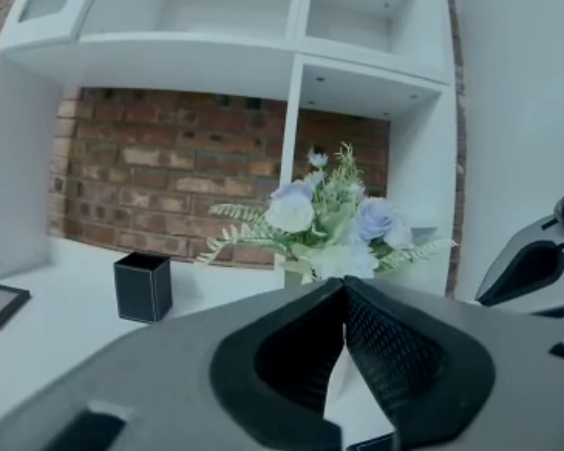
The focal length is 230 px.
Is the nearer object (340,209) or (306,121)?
(340,209)

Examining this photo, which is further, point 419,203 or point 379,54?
point 419,203

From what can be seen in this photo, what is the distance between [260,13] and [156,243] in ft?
2.233

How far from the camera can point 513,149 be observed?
405mm

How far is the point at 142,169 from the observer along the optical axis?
1.982ft

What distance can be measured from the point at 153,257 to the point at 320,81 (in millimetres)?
485

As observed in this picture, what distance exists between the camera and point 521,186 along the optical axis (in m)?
0.400

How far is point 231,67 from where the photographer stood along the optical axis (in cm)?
35.8

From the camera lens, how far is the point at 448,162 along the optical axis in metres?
0.317

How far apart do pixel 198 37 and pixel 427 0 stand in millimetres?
467

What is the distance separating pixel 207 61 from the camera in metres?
0.339

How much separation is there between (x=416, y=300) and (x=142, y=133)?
2.359ft

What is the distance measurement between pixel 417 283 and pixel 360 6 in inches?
28.00

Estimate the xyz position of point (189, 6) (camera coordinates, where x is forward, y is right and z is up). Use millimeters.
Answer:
(455, -291, 562)

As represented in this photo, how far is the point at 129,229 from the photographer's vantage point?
0.636 m

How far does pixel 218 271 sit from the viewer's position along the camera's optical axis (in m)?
0.575

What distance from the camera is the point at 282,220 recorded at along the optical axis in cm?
20.7

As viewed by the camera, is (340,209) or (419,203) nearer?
(340,209)

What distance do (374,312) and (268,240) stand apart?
5.62 inches

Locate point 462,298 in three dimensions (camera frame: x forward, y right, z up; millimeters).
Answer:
(642, 571, -279)

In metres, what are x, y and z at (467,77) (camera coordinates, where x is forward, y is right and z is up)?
(0.517, 0.618, 0.473)
